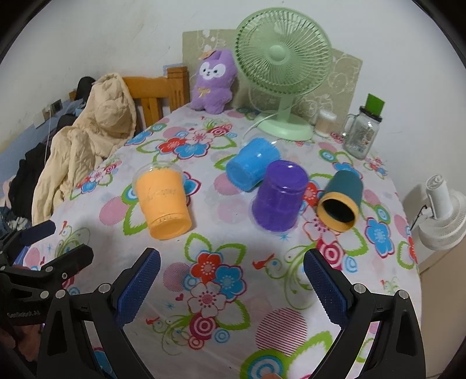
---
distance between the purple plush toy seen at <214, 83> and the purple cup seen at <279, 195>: 435 millimeters
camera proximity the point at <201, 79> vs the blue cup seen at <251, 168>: The blue cup seen at <251, 168>
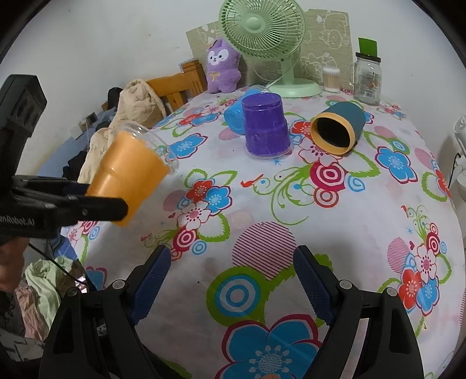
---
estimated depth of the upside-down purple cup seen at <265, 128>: 210 millimeters
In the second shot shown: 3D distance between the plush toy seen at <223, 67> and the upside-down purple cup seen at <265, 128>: 442 millimeters
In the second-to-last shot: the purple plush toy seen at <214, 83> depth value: 448 millimeters
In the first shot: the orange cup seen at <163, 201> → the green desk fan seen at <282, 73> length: 329 millimeters
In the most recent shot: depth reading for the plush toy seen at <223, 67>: 475 millimeters
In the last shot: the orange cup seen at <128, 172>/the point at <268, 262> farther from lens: The point at <268, 262>
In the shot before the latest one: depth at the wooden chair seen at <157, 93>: 572 millimeters
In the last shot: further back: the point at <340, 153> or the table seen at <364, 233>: The point at <340, 153>
